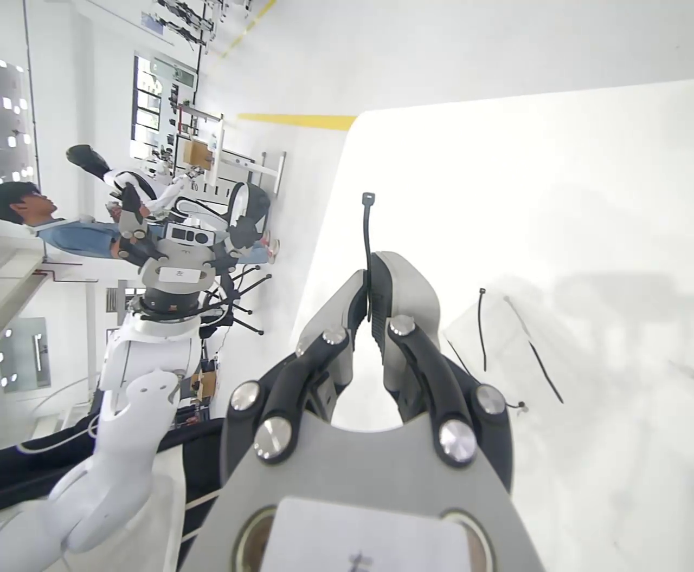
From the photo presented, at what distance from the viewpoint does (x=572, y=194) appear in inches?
8.22

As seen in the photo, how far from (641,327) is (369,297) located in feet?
0.674

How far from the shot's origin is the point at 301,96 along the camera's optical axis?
2274mm

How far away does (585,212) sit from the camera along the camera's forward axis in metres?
0.201

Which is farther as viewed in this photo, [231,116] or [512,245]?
[231,116]

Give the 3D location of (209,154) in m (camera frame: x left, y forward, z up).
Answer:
(1.575, 2.399, 1.129)

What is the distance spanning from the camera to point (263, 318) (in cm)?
266.9

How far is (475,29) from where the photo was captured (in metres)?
1.009

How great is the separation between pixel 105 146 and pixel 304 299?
7.027 metres

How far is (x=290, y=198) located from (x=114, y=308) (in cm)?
519.2

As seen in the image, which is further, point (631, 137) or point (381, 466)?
point (631, 137)

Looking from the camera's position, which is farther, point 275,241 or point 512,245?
point 275,241

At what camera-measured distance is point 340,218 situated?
473 millimetres

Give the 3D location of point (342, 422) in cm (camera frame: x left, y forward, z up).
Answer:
(4.3, 41.8, -27.0)

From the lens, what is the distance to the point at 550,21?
2.648 ft

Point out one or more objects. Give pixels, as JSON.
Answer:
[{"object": "spare ties", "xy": [481, 331]}, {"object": "black zip tie", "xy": [366, 227]}]

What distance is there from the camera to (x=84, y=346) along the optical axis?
4.611 m

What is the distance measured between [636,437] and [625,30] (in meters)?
1.071
